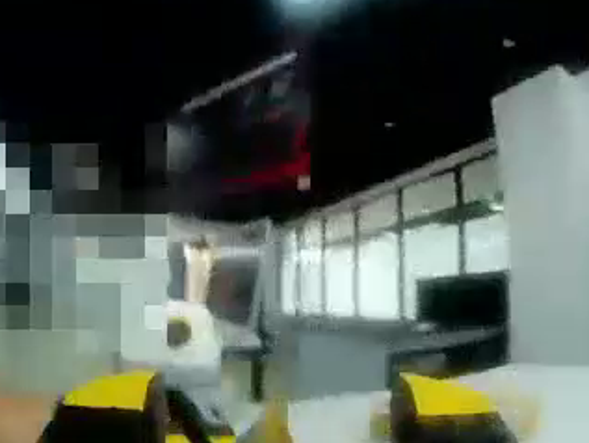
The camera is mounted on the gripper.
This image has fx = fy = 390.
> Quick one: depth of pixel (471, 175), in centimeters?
378.9 cm
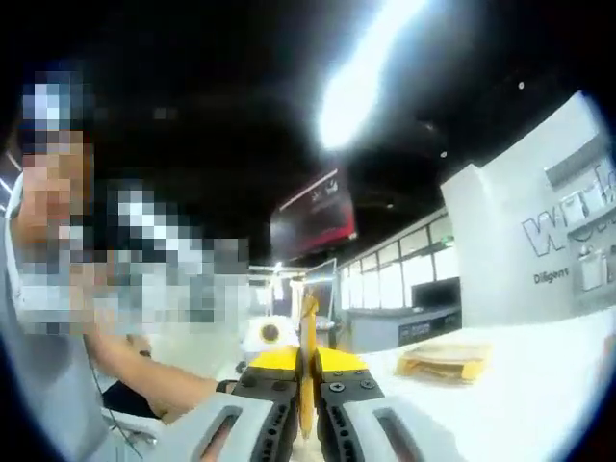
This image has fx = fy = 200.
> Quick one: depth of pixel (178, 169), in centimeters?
209.9 cm
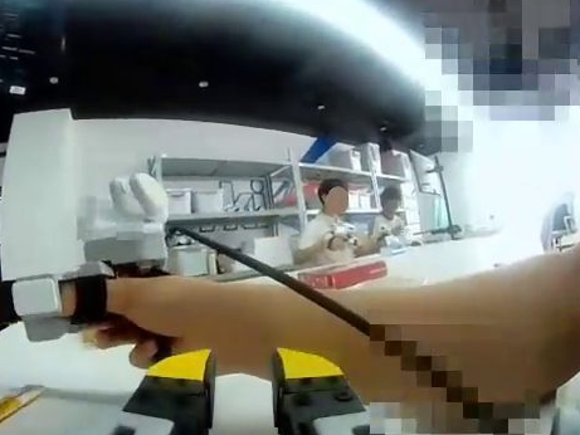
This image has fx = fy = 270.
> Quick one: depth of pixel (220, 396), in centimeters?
19.4 cm
